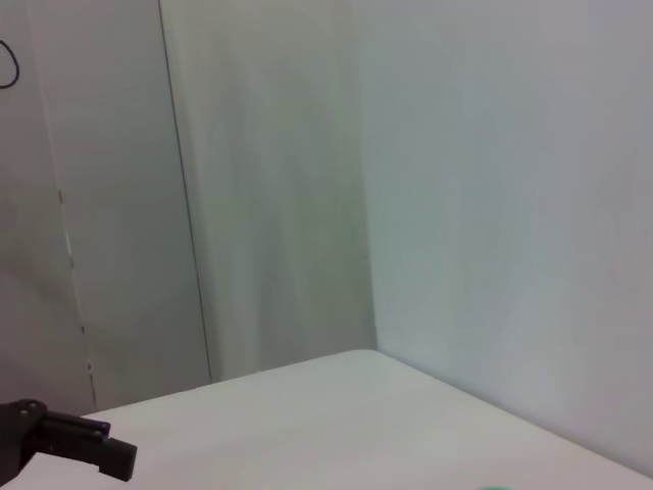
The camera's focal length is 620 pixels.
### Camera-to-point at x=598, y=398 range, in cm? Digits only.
50.2

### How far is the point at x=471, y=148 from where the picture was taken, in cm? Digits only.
57.5

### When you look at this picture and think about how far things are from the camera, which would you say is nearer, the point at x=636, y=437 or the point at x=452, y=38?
point at x=636, y=437

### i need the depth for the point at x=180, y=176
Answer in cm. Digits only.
162.0

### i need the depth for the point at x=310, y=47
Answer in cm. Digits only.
83.0

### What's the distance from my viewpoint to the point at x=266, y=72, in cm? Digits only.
98.7

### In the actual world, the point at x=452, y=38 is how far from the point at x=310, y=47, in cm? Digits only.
31.0

